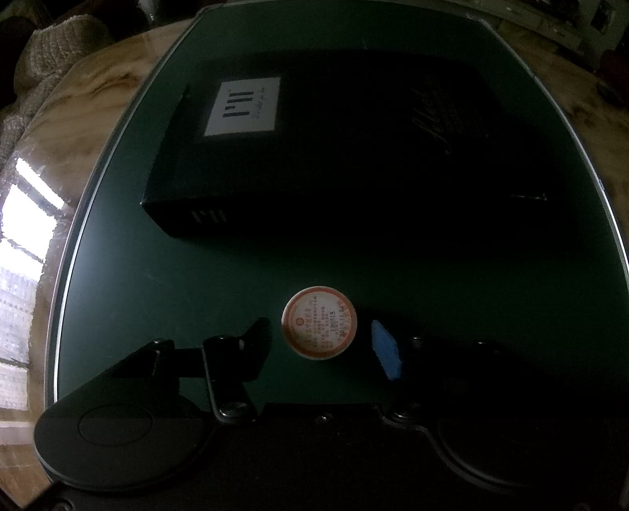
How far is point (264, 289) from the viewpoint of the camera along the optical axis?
0.18 meters

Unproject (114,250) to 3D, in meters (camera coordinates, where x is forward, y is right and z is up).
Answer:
(0.194, -0.166, 0.002)

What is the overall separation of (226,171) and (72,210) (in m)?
0.21

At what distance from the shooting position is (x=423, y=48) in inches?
12.01

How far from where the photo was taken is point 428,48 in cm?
30.7

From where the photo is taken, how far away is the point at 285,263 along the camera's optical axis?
19.0 cm

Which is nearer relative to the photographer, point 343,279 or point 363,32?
point 343,279

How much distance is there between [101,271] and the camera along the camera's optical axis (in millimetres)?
188

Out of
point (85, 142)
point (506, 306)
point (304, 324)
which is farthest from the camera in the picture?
point (85, 142)

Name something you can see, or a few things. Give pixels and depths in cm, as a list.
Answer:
- white label [244,106]: 18.4 cm
- black box [315,157]: 16.6 cm
- green mat [118,275]: 18.6 cm

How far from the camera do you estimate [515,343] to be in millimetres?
167

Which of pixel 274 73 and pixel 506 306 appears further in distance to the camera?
pixel 274 73

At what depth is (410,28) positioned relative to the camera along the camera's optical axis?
13.07 inches

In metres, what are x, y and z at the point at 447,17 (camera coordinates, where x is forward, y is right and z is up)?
(0.368, 0.231, 0.430)

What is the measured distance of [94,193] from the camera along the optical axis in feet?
0.71

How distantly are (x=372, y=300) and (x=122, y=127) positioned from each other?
31.3cm

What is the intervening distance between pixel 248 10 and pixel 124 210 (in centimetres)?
41.1

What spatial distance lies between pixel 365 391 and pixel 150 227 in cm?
19.3
